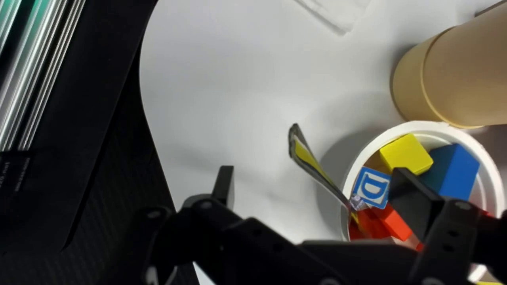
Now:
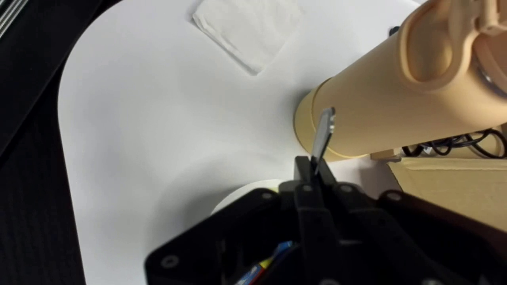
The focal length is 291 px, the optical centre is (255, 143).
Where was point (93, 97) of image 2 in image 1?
[174, 82]
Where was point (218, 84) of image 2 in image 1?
[302, 52]
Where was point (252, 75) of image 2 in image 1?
[340, 35]
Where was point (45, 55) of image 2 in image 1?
[121, 41]
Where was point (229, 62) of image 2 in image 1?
[313, 23]
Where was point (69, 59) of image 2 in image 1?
[145, 43]
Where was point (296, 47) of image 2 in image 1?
out of view
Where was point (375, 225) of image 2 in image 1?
on the gripper
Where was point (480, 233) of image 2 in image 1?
on the gripper
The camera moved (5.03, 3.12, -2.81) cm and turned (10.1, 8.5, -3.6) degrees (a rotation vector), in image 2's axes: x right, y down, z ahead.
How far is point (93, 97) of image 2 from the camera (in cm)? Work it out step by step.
Same point in image 1: (174, 82)
Lens distortion: small
Without the rotation = (174, 82) rotated by (-10.1, -8.5, 3.6) degrees = (130, 126)
Disparity in x = 130 − 93 = 37 px
Pixels from centre = 130 − 255 = -125 px
Depth = (focal length × move right − pixels from centre × move ahead) ÷ disparity = (291 × 5.03 − (-125) × (-2.81)) ÷ 37 = (1463.73 − 351.25) ÷ 37 = 1112.48 ÷ 37 = 30.1 cm
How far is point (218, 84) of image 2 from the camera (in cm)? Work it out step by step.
Same point in image 1: (302, 52)
Lens distortion: small
Without the rotation = (302, 52) rotated by (-10.1, -8.5, 3.6) degrees = (261, 108)
Disparity in x = 261 − 218 = 43 px
Pixels from centre = 261 − 255 = 6 px
Depth = (focal length × move right − pixels from centre × move ahead) ÷ disparity = (291 × 5.03 − 6 × (-2.81)) ÷ 43 = (1463.73 − (-16.86)) ÷ 43 = 1480.59 ÷ 43 = 34.4 cm
